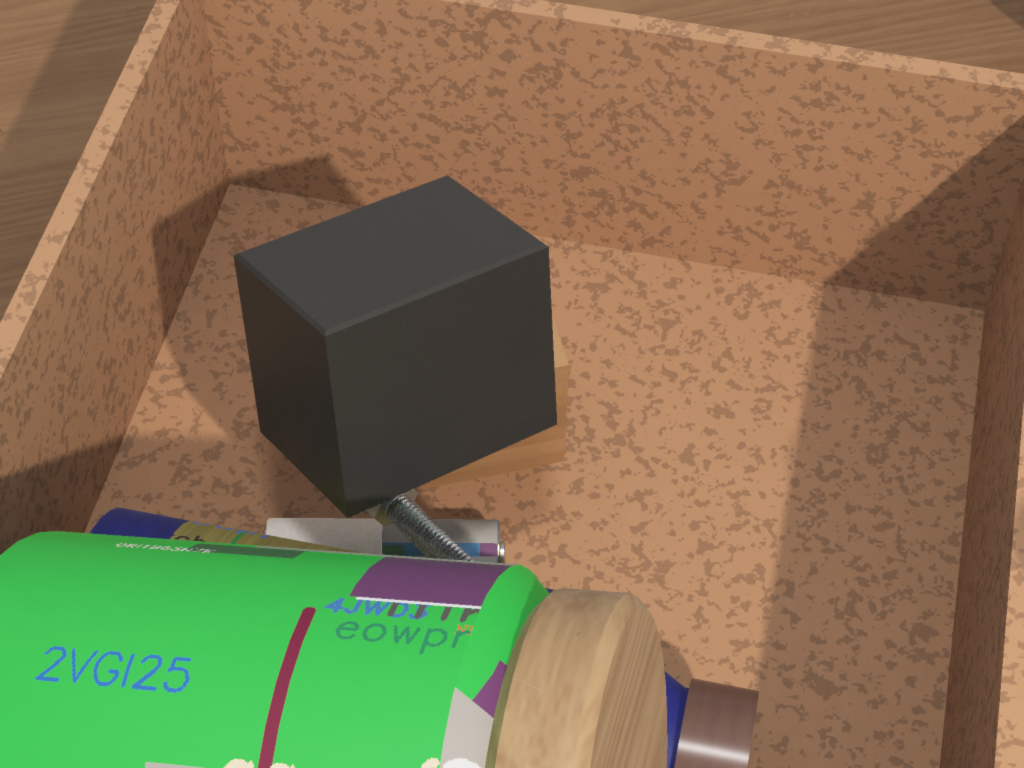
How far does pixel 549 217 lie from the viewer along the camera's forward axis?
0.502 m

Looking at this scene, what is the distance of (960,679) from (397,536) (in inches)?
4.73

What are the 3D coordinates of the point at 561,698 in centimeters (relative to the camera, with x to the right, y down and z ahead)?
(0.7, 4.4, 28.9)

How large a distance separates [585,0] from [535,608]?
29.6 centimetres

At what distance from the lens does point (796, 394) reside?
47.8 centimetres

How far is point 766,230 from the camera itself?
489mm

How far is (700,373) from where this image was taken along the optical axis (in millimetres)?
482

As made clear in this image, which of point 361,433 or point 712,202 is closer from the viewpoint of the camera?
point 361,433

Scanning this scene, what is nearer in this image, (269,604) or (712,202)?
(269,604)

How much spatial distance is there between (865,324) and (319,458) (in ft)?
0.540

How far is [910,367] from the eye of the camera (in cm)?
48.4

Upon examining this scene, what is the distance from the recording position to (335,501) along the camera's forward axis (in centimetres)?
38.5

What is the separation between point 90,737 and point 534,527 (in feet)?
0.567

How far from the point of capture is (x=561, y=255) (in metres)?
0.504

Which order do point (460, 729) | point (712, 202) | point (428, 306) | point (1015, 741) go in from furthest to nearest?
1. point (712, 202)
2. point (428, 306)
3. point (1015, 741)
4. point (460, 729)

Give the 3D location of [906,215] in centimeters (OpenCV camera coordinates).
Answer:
(9.2, -3.9, 47.5)

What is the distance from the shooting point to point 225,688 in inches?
11.64

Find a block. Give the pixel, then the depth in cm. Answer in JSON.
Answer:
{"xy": [399, 341], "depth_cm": 37.0}
